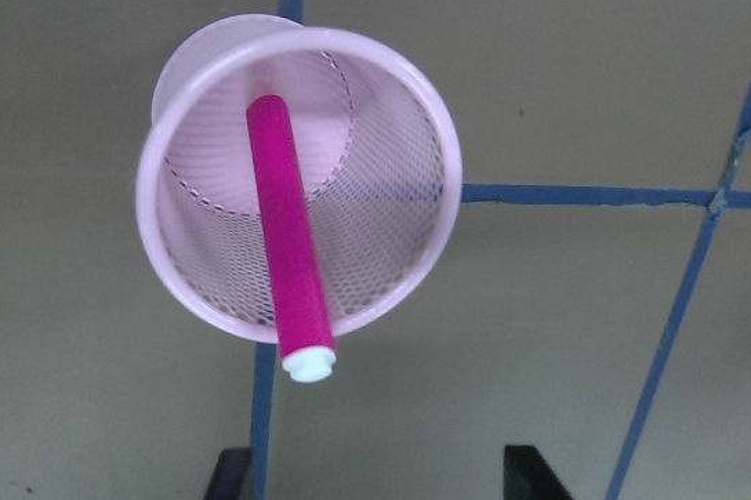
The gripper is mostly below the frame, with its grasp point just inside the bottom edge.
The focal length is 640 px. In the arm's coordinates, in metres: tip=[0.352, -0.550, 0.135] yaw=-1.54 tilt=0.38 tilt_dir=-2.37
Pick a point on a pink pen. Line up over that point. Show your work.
Pink pen: pixel (307, 344)
Spot straight below the gripper: (272, 260)
Error right in the picture ≈ -0.014 m (as if seen from straight overhead; perspective puts the point's pixel right of the landing spot)
Error up in the picture ≈ 0.035 m (as if seen from straight overhead; perspective puts the point's pixel below the landing spot)
Picture right, in the arm's axes = (cos(yaw), sin(yaw)) = (cos(-1.54), sin(-1.54)) = (0.031, -1.000)
Picture up, in the arm's axes = (-sin(yaw), cos(yaw)) = (1.000, 0.031)
Move = error right × picture right + error up × picture up = -0.014 × (0.031, -1.000) + 0.035 × (1.000, 0.031) = (0.035, 0.015) m
Goal = tip + move = (0.352, -0.550) + (0.035, 0.015) = (0.387, -0.535) m
Distance to move = √(0.035² + 0.015²) = 0.038 m
Lined up already (within 0.02 m)? 0.038 ≥ 0.02, so no
